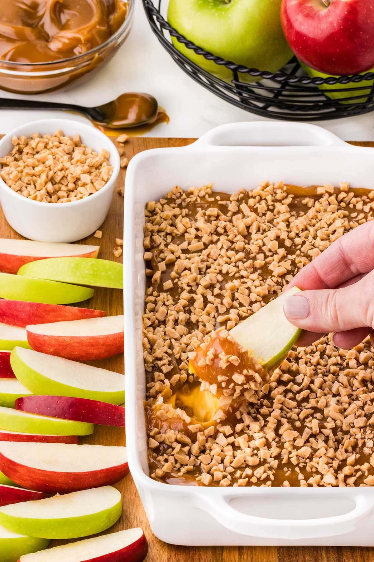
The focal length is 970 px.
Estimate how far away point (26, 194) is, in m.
0.678
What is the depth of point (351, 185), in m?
0.698
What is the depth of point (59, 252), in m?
0.703
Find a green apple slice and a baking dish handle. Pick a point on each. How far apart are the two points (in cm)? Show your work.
Green apple slice: at (66, 377), depth ~ 63.7 cm
Baking dish handle: at (268, 135), depth ~ 68.8 cm
Difference across the image ~ 21.7 cm
Depth difference = 68.8 - 63.7 = 5.1 cm
Total distance = sqrt(difference across the image**2 + depth difference**2) = sqrt(21.7**2 + 5.1**2) = 22.3 cm
